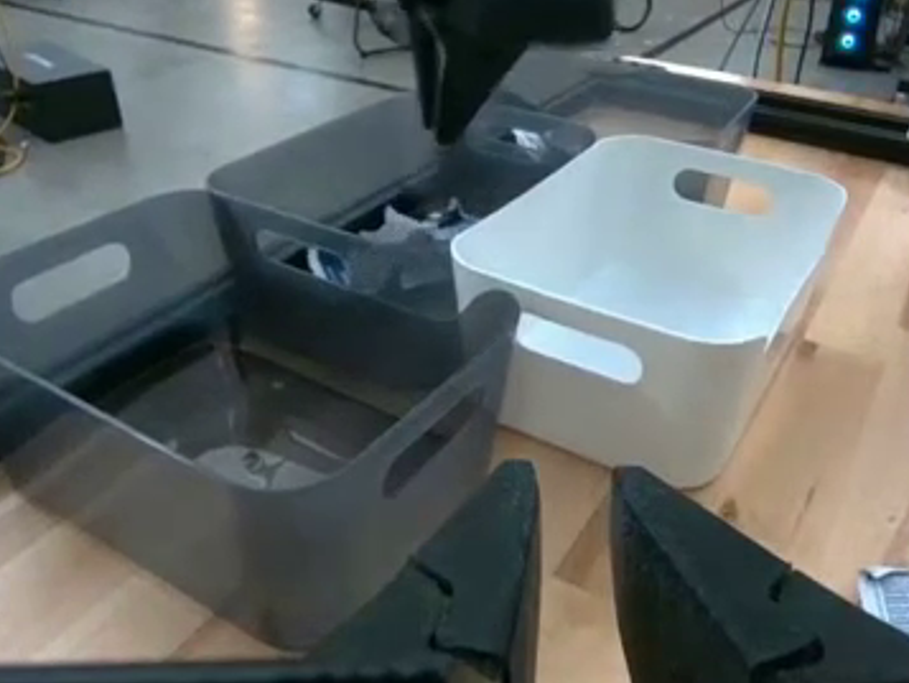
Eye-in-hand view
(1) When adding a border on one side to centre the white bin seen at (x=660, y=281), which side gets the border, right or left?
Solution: Right.
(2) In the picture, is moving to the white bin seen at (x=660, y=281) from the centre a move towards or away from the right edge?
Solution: Towards.
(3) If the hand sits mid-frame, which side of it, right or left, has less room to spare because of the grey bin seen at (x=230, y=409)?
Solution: Left.
